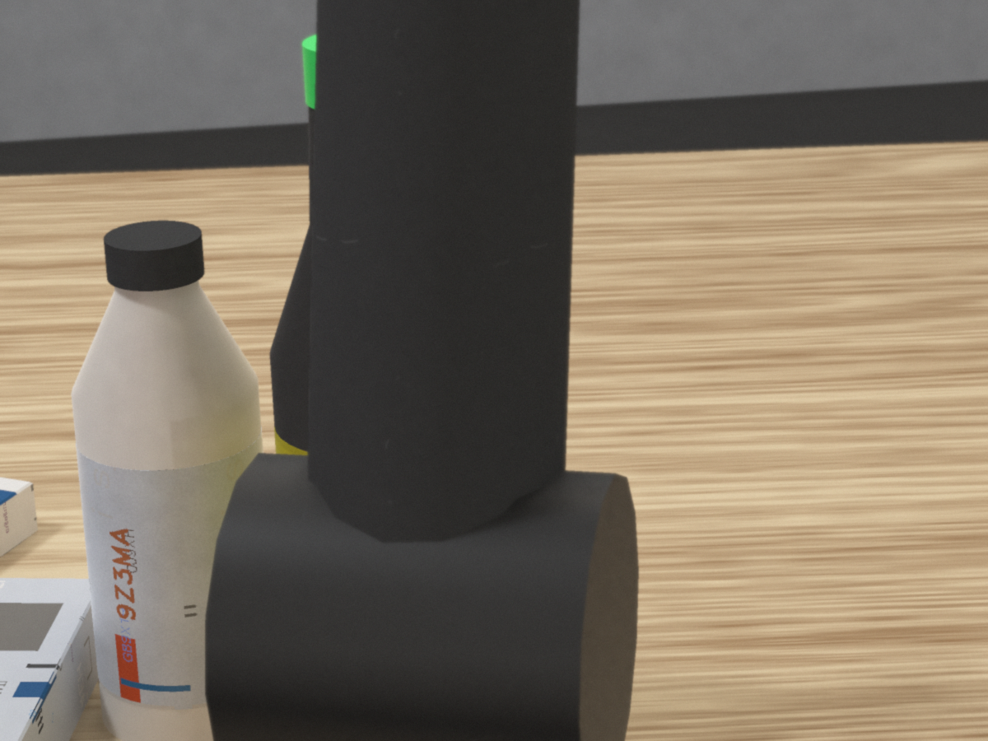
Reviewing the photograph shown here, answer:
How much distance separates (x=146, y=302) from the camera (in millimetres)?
792

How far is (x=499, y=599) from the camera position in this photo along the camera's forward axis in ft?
1.530

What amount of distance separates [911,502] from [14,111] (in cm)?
332.7

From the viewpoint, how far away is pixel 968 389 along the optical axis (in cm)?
109.8

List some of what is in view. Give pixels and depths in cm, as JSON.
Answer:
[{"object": "bottle", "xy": [158, 476], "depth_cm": 79.4}]

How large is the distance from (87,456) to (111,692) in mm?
82

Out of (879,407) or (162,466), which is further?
(879,407)

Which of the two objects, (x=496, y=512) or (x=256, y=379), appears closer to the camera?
(x=496, y=512)

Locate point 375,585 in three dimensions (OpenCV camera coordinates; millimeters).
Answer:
(-21, 39, 471)

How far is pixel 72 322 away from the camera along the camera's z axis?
1212 millimetres

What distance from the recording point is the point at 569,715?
0.463m

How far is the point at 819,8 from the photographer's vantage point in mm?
4256

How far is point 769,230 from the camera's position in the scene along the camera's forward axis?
4.294 feet

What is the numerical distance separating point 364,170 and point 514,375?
46 millimetres

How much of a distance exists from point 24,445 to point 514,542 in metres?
0.634

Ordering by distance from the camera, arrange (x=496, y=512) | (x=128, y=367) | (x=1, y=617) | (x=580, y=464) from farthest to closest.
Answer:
1. (x=580, y=464)
2. (x=1, y=617)
3. (x=128, y=367)
4. (x=496, y=512)

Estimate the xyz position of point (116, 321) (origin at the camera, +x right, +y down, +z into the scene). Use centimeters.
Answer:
(-11.5, -1.5, 79.5)

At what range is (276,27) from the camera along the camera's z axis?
415.7cm
